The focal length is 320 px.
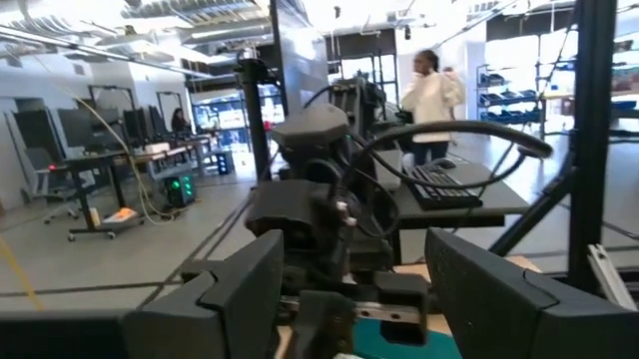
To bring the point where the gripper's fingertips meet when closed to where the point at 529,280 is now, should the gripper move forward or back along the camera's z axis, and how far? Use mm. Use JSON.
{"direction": "back", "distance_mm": 42}

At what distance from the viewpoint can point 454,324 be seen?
86 mm

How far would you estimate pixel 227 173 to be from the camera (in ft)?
19.070

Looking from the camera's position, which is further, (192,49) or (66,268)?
(192,49)

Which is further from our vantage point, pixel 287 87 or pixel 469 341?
pixel 287 87

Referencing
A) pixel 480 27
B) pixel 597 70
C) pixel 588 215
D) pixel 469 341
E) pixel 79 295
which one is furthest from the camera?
pixel 480 27

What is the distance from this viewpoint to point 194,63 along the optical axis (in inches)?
227.25

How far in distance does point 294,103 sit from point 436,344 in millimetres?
713

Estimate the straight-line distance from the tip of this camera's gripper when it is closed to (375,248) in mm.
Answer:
472

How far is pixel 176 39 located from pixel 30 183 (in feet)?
10.972

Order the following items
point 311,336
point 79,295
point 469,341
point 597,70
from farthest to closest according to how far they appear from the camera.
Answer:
point 79,295 > point 597,70 > point 311,336 > point 469,341

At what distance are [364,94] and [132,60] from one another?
615.2 cm

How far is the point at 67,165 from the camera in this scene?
11.467 feet

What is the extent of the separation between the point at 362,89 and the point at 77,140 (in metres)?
4.227

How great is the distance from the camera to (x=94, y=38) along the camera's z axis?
5192 mm

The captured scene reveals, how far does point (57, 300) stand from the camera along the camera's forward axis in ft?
8.108

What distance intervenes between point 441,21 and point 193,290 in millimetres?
6371

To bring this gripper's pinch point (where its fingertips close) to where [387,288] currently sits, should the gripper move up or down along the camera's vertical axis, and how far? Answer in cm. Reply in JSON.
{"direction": "down", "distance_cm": 4.8}

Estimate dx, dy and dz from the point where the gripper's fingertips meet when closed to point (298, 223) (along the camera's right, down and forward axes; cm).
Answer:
(-2.6, 0.7, 9.9)

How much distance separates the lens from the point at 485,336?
73 mm

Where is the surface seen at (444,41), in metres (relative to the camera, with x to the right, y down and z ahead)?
(2.095, -2.415, 5.482)

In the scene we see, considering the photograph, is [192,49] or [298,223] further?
[192,49]

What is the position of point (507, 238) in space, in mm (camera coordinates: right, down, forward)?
(305, 92, 527)

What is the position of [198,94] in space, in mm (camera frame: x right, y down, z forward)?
(-2172, -1555, 5652)

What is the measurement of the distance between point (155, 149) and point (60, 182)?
1613mm

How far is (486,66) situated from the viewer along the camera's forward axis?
519.8 centimetres

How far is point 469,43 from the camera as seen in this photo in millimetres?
5355
